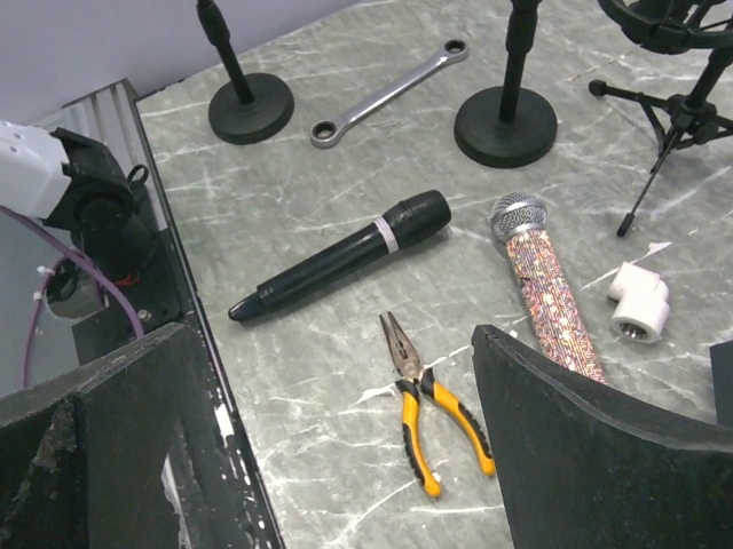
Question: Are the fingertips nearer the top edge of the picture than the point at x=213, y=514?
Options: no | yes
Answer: yes

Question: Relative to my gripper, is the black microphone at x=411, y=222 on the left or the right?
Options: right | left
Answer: right

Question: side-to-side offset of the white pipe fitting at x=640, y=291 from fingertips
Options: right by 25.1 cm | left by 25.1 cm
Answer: right by 25.1 cm

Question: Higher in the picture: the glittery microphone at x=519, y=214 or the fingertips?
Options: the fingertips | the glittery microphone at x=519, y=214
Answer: the glittery microphone at x=519, y=214

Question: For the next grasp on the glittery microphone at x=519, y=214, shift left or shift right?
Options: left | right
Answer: right

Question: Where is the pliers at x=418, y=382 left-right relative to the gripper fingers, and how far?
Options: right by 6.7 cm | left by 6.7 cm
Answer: right by 6.7 cm

